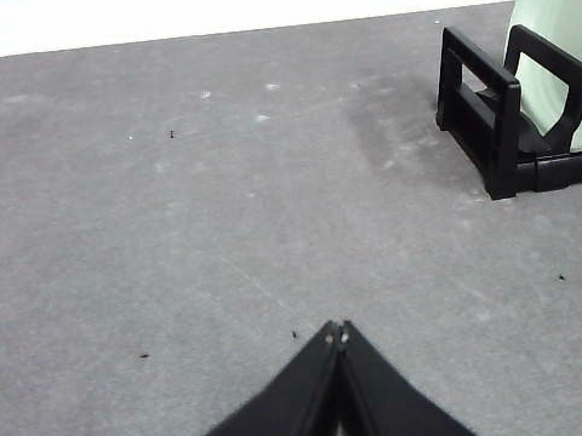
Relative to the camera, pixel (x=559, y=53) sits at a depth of 34.6 cm.
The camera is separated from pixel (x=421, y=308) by 27.3 cm.
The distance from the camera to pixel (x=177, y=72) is 58.8 cm.
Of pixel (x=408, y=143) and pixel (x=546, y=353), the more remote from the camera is pixel (x=408, y=143).
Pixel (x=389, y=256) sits 30.9 cm from the camera.
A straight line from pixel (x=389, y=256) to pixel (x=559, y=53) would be 17.8 cm long.
